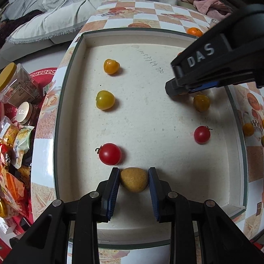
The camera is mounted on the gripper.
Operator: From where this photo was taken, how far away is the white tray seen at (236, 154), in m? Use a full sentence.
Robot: The range from the camera to the white tray seen at (236, 154) is 0.120 meters.
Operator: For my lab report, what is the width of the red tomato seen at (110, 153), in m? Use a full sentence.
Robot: A grasp on the red tomato seen at (110, 153) requires a jaw opening of about 0.022 meters.
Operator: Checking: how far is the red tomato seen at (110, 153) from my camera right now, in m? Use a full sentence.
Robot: The camera is separated from the red tomato seen at (110, 153) by 0.114 meters.
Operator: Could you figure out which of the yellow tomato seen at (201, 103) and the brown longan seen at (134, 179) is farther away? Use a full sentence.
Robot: Looking at the yellow tomato seen at (201, 103) and the brown longan seen at (134, 179), the one further back is the yellow tomato.
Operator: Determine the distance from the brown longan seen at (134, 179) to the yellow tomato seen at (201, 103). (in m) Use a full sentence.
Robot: The direct distance between the brown longan seen at (134, 179) and the yellow tomato seen at (201, 103) works out to 0.117 meters.
